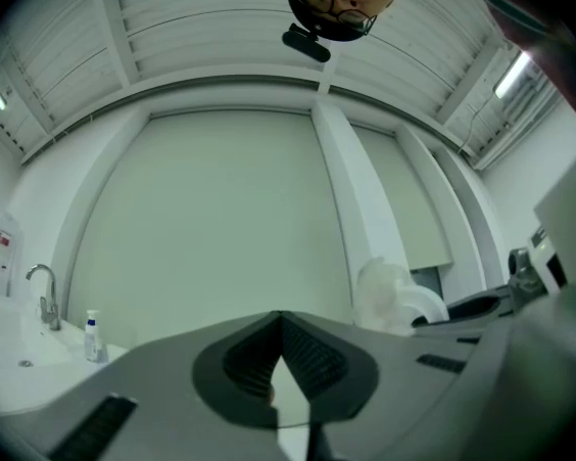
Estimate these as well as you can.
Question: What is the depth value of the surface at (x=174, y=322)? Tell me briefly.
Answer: From the lens, the surface at (x=174, y=322) is about 18.2 inches away.

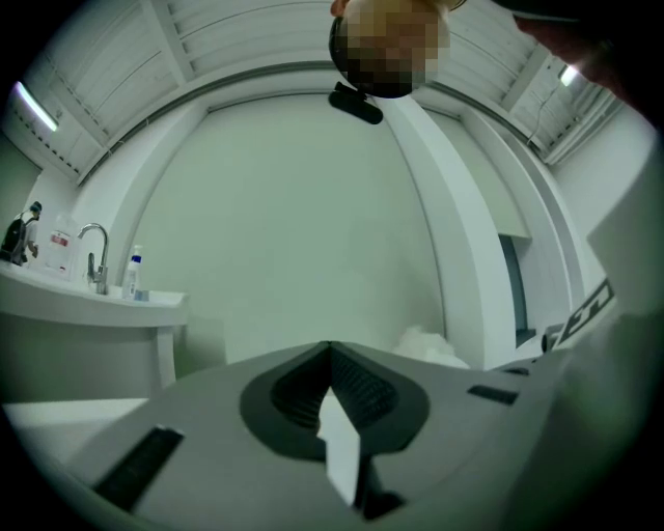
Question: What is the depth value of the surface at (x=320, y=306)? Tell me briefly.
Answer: From the lens, the surface at (x=320, y=306) is about 18.8 inches away.

